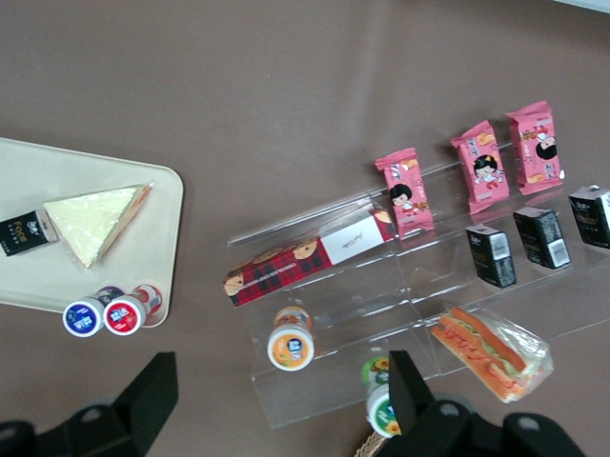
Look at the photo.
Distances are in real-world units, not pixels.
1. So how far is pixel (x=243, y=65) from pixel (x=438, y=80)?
roughly 29.9 cm
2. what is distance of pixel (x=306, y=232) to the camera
Close to 57.3 cm.
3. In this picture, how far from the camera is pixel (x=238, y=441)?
It's roughly 64.2 cm from the lens.
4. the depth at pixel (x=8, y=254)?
The camera is 56.6 cm from pixel (x=8, y=254).
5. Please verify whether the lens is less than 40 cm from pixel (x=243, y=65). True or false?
false
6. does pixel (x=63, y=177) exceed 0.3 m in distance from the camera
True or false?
true
